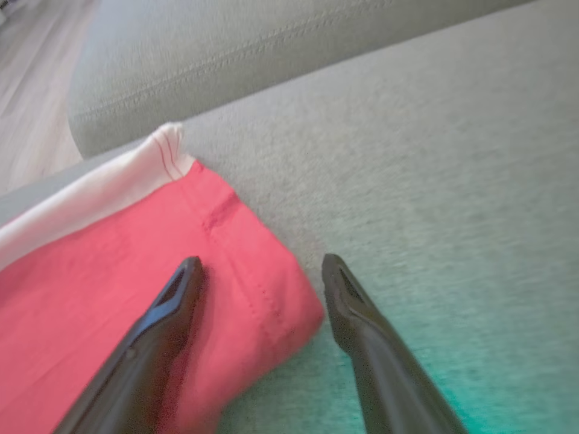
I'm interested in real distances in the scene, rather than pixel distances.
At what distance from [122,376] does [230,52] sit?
31.8cm

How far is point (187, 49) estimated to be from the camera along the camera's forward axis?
0.31 metres

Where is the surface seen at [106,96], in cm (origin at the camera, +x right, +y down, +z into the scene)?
(-20.8, -13.8, 32.7)

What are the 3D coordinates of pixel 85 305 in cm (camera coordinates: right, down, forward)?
(-8.3, 3.6, 10.9)

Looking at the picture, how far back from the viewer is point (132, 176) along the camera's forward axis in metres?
0.14

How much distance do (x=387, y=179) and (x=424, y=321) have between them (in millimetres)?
59

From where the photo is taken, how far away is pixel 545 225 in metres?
0.10

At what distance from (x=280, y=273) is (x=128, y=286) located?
0.209ft

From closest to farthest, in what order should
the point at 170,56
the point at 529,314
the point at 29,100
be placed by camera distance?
the point at 529,314 < the point at 170,56 < the point at 29,100

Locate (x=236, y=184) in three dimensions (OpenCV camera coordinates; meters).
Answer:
(-0.026, -0.016, 0.147)

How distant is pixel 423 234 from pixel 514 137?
0.06m

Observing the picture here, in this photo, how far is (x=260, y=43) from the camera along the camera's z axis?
303 mm

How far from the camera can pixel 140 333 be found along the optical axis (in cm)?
6.9

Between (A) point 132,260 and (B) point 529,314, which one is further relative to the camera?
(A) point 132,260

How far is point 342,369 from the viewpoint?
91 mm

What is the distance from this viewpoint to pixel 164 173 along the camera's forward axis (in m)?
0.15

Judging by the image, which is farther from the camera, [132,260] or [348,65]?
[348,65]

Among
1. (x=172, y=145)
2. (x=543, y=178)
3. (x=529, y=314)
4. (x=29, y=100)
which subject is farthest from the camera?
(x=29, y=100)

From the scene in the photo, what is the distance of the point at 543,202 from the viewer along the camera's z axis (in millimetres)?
110

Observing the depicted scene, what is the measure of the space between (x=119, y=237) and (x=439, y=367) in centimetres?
13.2

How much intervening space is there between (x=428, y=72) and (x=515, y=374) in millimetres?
144

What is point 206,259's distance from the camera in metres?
0.11
